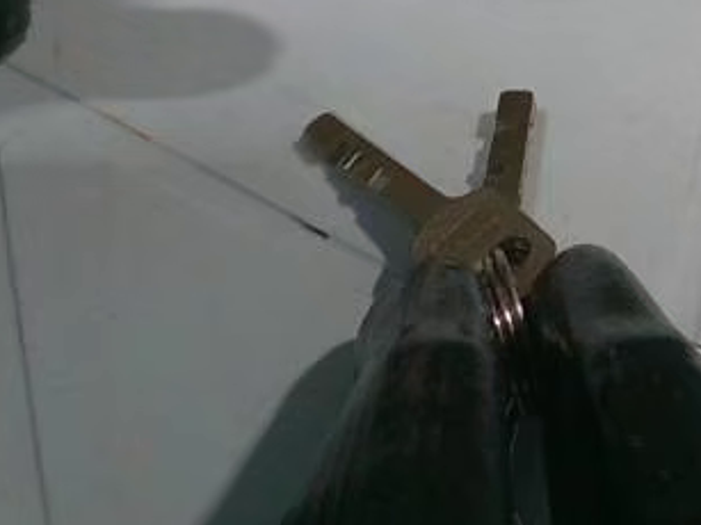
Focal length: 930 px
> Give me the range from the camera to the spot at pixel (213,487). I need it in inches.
about 4.0 in
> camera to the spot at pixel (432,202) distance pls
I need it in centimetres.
about 11.6 cm
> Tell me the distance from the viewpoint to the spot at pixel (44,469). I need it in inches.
about 4.1 in
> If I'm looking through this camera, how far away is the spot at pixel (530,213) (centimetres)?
about 12.0 cm
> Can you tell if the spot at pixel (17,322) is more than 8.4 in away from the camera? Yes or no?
no
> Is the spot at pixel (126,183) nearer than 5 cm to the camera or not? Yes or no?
no
